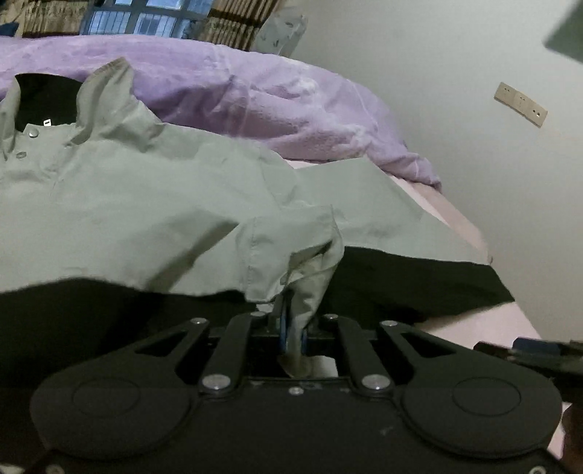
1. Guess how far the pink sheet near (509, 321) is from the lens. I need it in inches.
around 10 inches
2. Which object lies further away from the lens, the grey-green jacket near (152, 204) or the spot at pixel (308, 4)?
the spot at pixel (308, 4)
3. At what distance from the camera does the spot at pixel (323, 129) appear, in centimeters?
around 35 centimeters
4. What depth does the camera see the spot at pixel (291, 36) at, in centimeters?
around 175 centimeters
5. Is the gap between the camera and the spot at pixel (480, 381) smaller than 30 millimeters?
no
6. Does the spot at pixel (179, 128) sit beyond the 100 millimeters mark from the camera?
yes
